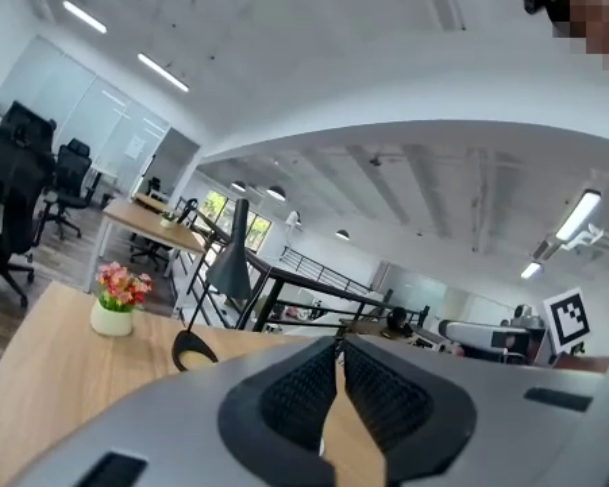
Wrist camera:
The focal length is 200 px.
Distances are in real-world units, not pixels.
Straight-line distance, pixel (446,81) to pixel (272,292): 6 feet.
Measured from the camera, pixel (276,66) is 8 feet away.
Pixel (297,239) appears at a camera distance of 22 feet.
The image puts pixel (254,274) at a depth of 5 feet.
The segment joining pixel (231,364) and pixel (254,274) has a length of 5 feet.
The camera sees pixel (446,81) at a depth of 3 feet.
